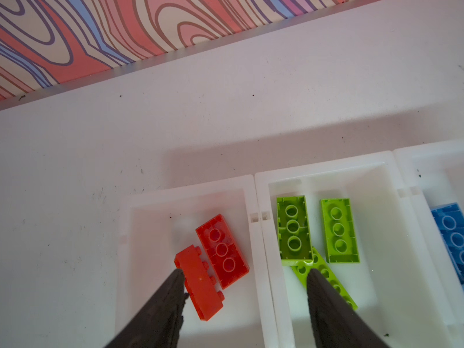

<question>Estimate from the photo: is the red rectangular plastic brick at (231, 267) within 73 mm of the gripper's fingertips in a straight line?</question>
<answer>Nope.</answer>
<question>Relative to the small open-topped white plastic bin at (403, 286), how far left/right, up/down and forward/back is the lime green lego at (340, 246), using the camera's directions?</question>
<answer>Left: 29 mm, up: 14 mm and forward: 48 mm.</answer>
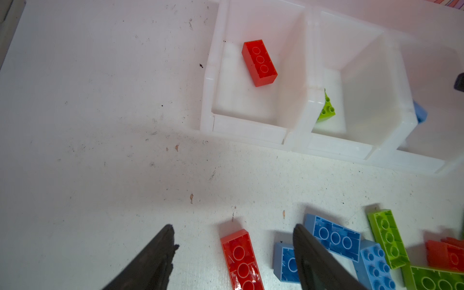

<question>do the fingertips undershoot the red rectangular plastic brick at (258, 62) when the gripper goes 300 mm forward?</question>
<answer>Nope.</answer>
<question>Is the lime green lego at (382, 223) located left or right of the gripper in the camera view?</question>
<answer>Right.</answer>
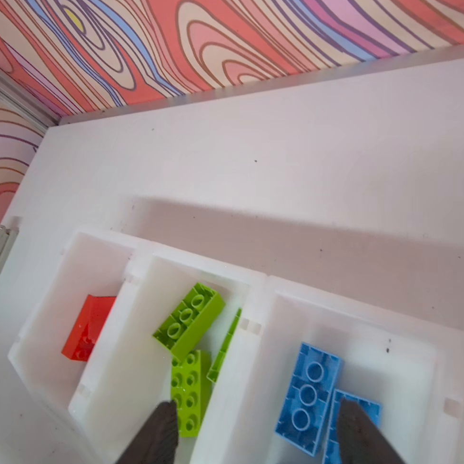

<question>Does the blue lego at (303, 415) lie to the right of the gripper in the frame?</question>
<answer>Yep.</answer>
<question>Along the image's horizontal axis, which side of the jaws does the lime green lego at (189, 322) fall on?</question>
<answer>Left.</answer>
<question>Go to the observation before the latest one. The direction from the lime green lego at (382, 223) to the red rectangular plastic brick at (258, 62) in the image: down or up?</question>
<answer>Up.</answer>
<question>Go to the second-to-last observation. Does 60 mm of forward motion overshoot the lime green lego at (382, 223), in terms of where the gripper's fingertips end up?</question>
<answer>Nope.</answer>
